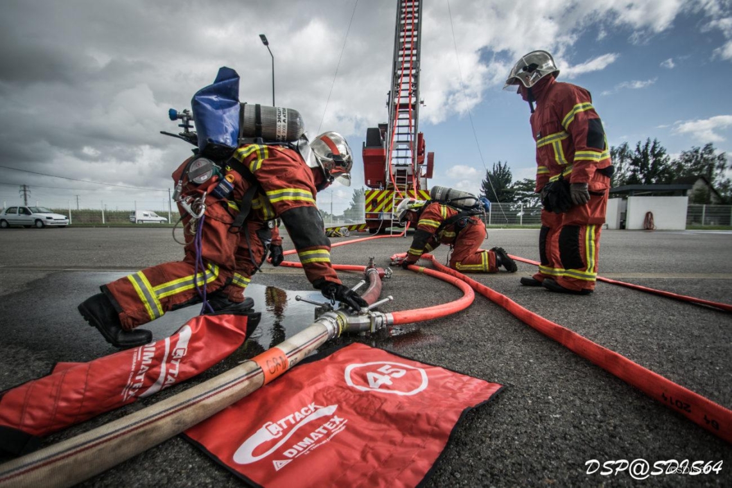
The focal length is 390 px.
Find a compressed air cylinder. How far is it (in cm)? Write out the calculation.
Location: (271, 122)
Edges: (243, 119), (304, 128)
Span in pixels = sqrt((304 - 243)^2 + (128 - 119)^2) = 62 px
Real span: about 30.7 cm
Depth = focal length * real span / span in pixels = 390 * 30.7 / 62 = 193.1 cm
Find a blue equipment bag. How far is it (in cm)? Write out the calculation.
Location: (217, 115)
Edges: (214, 157), (223, 67)
Span in pixels = sqrt((223 - 214)^2 + (157 - 67)^2) = 90 px
Real span: about 40.7 cm
Depth = focal length * real span / span in pixels = 390 * 40.7 / 90 = 176.4 cm
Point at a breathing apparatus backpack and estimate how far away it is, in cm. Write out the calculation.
Location: (238, 119)
Edges: (192, 110), (304, 131)
Span in pixels = sqrt((304 - 192)^2 + (131 - 110)^2) = 114 px
Real span: about 51.8 cm
Depth = focal length * real span / span in pixels = 390 * 51.8 / 114 = 177.2 cm
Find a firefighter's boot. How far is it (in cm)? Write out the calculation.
Location: (111, 323)
Edges: (83, 302), (144, 345)
Span in pixels = sqrt((144 - 83)^2 + (345 - 302)^2) = 75 px
Real span: about 27.5 cm
Depth = focal length * real span / span in pixels = 390 * 27.5 / 75 = 143.0 cm
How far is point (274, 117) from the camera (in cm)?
194.1
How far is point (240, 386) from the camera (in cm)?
116.4
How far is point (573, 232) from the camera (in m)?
2.584
